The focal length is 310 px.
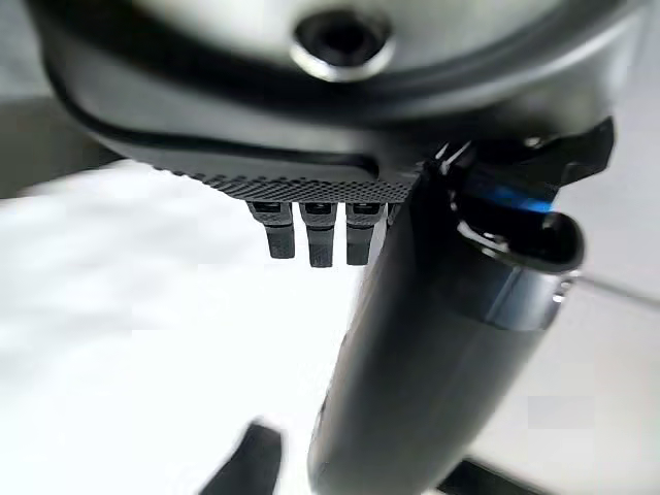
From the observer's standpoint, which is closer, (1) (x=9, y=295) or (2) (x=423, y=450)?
(2) (x=423, y=450)

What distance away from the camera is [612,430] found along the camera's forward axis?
90.8 cm

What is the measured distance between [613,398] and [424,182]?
1189 mm

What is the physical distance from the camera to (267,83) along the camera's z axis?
0.045 m

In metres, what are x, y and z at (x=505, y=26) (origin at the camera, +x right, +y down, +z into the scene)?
(0.021, -0.031, 0.041)

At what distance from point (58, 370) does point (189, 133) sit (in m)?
0.241

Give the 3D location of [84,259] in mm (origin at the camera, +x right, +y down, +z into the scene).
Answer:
(-208, -1, 249)

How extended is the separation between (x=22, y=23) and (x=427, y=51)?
0.808 ft

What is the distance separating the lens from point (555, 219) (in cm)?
5.4

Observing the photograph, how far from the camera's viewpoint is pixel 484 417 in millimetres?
60

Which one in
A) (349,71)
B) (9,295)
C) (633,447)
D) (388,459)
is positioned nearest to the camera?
(349,71)

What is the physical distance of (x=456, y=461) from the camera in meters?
0.068

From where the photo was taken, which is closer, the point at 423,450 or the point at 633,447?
the point at 423,450

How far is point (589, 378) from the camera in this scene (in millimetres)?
895

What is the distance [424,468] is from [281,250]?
133mm

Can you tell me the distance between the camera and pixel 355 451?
68mm

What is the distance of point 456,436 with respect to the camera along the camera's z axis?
0.061m

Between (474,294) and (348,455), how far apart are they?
0.157 feet

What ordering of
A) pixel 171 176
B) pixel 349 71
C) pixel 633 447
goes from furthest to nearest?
pixel 633 447
pixel 171 176
pixel 349 71

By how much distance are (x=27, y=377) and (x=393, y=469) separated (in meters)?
0.248

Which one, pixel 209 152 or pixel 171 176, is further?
pixel 171 176

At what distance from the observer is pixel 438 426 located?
59mm

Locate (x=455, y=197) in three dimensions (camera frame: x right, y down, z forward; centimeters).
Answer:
(1.8, -1.0, 5.1)
